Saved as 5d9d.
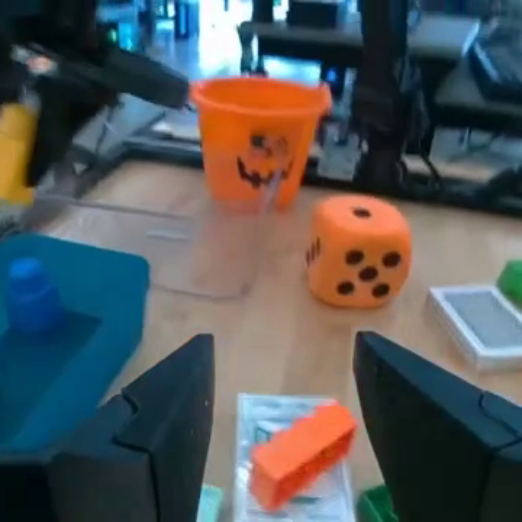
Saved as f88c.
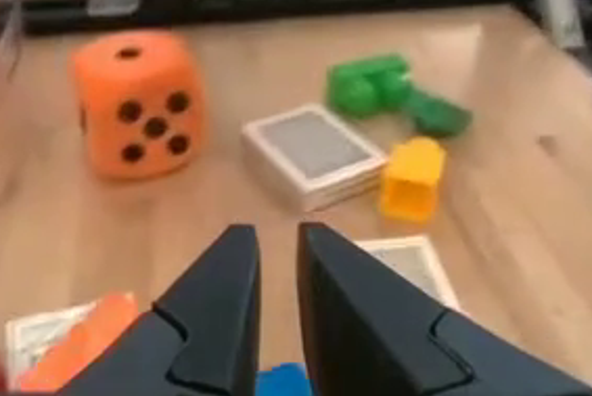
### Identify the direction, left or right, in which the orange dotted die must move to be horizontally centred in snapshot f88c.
Right.

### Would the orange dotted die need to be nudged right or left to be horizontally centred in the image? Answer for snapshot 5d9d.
Left.

